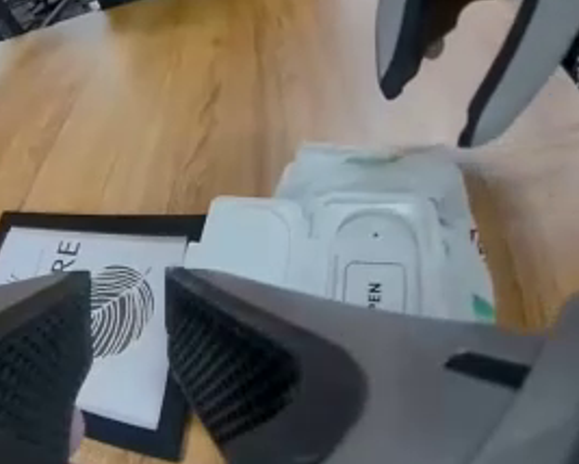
By how much does the camera's distance to the spot at pixel <5, 174> exceed its distance to the spot at pixel <66, 235> (mm)? Digits only.
=> 40
By how much does the camera's distance to the spot at pixel <187, 68> exceed its distance to the spot at pixel <319, 196> (mm)? Digits only.
=> 127
By how much does the camera's distance to the spot at pixel <343, 291> exceed its distance to the spot at pixel <81, 339> (mm)? Digits only.
=> 77
Judge whether the spot at pixel <285, 100> lies more than 100 mm away from the camera. Yes or no?
=> Yes.
The spot at pixel <285, 100> and the spot at pixel <319, 196>: distance (mm)? Digits only.
=> 137
Give an estimate of the distance between the spot at pixel <343, 291> and the spot at pixel <187, 68>. Report lengths in mm. Digits only.
=> 293
